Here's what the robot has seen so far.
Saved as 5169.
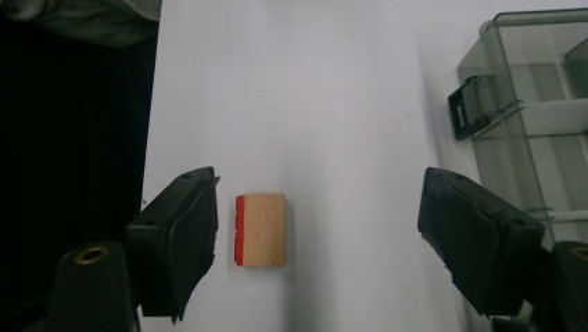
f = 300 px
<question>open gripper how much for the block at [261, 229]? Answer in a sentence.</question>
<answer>To grasp the block at [261, 229], the gripper must open about 24 millimetres.</answer>
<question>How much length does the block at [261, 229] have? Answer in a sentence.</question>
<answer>End to end, the block at [261, 229] spans about 35 millimetres.</answer>
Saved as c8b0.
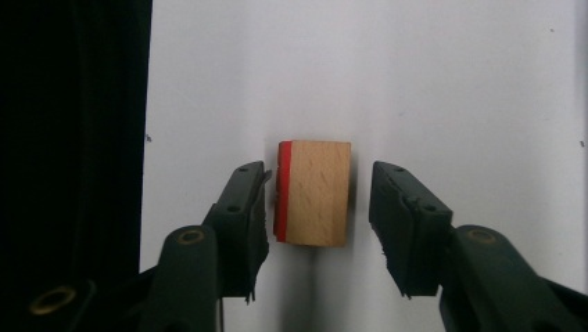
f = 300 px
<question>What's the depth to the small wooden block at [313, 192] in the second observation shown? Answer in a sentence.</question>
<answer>From the lens, the small wooden block at [313, 192] in the second observation shown is about 102 millimetres away.</answer>
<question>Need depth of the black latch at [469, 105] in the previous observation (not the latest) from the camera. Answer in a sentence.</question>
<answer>The camera sees the black latch at [469, 105] in the previous observation (not the latest) at a depth of 153 millimetres.</answer>
